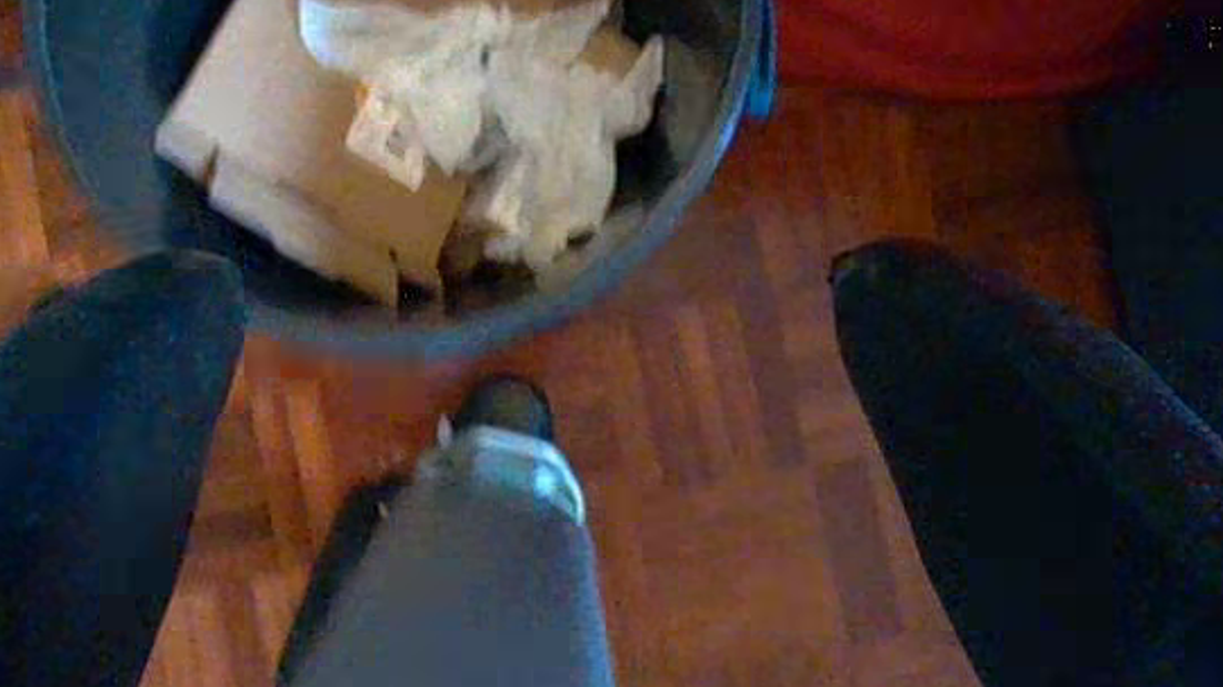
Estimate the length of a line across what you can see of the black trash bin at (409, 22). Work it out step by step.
Actual size ≈ 30.9 cm
Opposite edges: (25, 22), (772, 22)
Apparent size = 772 - 25 = 747 px
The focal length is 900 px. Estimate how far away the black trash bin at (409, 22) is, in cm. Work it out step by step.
Distance = focal length · actual size / apparent size = 900 · 30.9 / 747 = 37.2 cm
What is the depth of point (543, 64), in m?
0.468
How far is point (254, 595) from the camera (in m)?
0.594
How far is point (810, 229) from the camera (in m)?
0.605
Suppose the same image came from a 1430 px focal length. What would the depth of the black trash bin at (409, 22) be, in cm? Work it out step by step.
Distance = focal length · actual size / apparent size = 1430 · 30.9 / 747 = 59.2 cm
